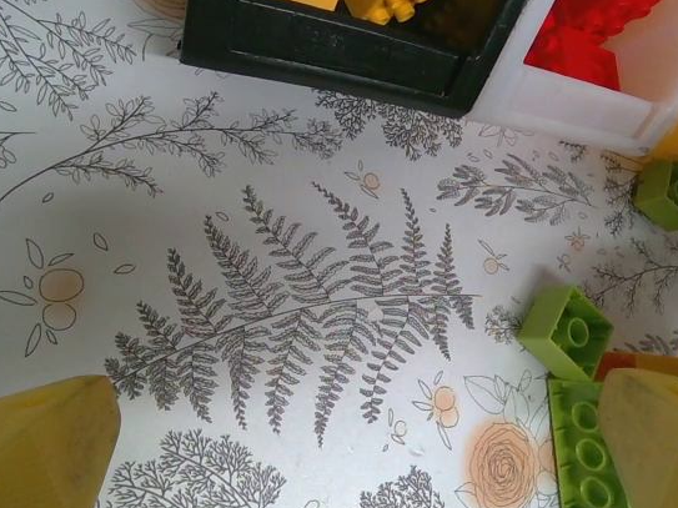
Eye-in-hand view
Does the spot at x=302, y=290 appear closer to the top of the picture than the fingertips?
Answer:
Yep.
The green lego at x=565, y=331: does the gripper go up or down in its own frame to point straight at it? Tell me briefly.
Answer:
Move down.
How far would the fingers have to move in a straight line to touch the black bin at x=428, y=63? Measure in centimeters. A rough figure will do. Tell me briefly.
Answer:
That's about 14 centimeters.
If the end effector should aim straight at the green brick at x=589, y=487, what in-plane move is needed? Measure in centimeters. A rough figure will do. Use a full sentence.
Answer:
The offset is 11 centimeters to the right and 13 centimeters down.
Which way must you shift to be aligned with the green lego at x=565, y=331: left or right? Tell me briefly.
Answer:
The green lego at x=565, y=331? right.
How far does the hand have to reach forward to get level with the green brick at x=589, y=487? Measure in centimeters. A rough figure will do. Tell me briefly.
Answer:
7 centimeters in the pointing direction.
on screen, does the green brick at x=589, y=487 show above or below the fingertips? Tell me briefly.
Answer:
In the photo, the green brick at x=589, y=487 is below the fingertips.
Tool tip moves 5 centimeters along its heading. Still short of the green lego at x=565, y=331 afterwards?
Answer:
yep
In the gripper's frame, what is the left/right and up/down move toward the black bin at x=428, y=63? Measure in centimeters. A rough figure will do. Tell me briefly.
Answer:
Go 3 centimeters to the right and 4 centimeters up.
